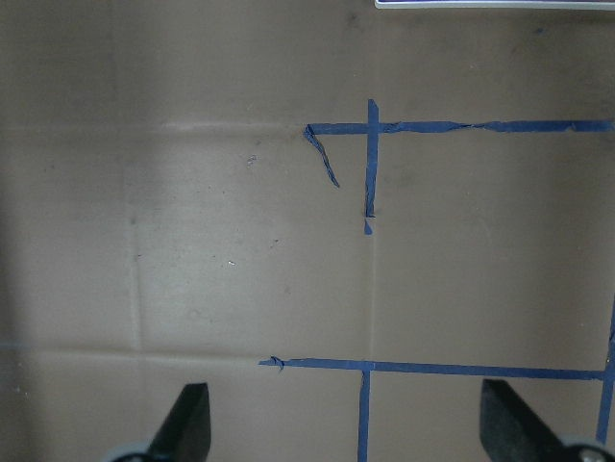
How far is the surface at 3,208 from the surface at 123,176? Use inches. Leave out the unit.
Answer: 5.6
How far is the surface at 572,150 from the surface at 528,390? Use inches. Leave out the unit.
Answer: 9.5
How far is the surface at 441,205 from the surface at 57,296? Use inches. Leave out the unit.
Answer: 16.5
i need the depth for the surface at 590,66
Use inches. Leave out the unit.
Answer: 15.6
From where this photo was taken, how far away is the surface at 3,208? Use inches. Leave out the unit.
Answer: 18.7
Depth to the surface at 123,176, please. Use inches. Leave out the unit.
Answer: 17.9
